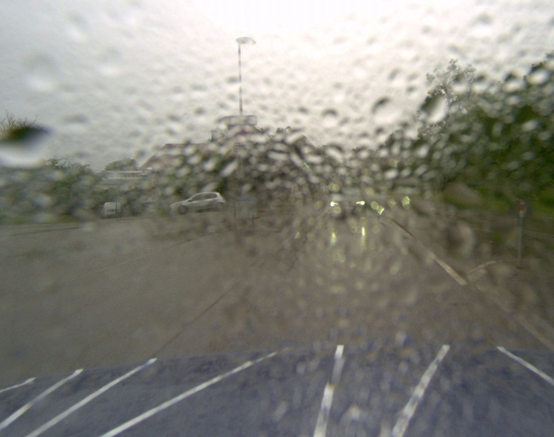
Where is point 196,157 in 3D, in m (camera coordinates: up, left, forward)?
(5.28, 6.47, 28.21)

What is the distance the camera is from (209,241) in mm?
10417

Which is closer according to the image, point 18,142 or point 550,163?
point 550,163

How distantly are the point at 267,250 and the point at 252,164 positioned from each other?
2203cm

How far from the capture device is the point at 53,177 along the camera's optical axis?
24483mm

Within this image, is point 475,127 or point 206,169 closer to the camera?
point 475,127

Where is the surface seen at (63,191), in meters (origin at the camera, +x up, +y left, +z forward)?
(1.92, 13.30, 23.52)

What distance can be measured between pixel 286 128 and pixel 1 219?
18.9 metres

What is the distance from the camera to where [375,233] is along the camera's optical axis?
10.3 meters

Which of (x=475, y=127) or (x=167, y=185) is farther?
(x=167, y=185)

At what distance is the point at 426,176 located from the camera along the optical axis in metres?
34.0

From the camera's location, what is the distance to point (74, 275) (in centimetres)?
722

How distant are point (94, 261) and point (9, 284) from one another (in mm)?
1695

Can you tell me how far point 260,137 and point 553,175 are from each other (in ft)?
84.1

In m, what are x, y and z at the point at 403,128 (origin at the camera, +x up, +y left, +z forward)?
(19.71, -27.72, 63.05)

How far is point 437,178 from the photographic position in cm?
2752

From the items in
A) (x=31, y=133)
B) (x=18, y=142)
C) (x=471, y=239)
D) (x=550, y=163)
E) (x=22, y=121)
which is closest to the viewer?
(x=471, y=239)

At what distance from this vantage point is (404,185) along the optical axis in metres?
42.2

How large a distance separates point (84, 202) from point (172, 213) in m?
5.49

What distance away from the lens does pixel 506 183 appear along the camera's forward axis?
48.7 feet

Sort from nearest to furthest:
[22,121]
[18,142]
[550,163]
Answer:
[550,163], [18,142], [22,121]

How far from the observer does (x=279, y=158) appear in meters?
27.9

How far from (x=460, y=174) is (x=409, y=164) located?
15.8 meters
